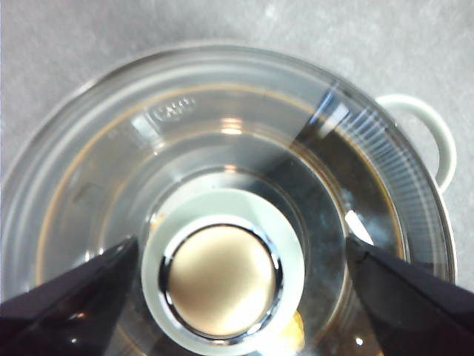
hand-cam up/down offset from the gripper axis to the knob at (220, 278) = Down: 8 millimetres.
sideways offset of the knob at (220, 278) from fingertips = Left: 8 millimetres.
